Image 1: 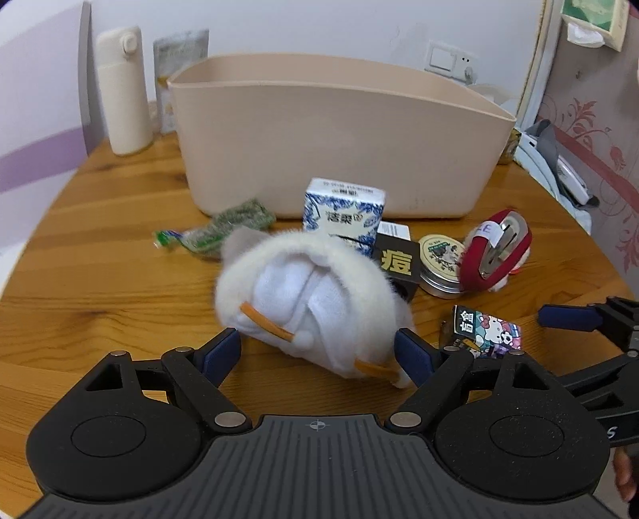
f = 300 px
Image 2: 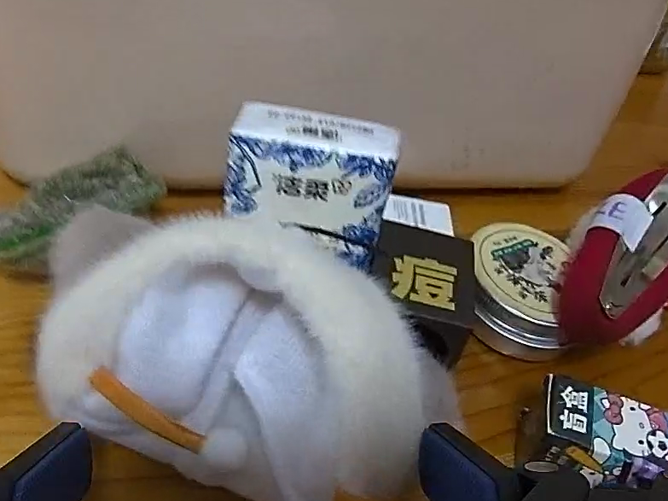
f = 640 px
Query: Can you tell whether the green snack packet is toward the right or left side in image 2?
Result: Left
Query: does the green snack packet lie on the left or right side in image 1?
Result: Left
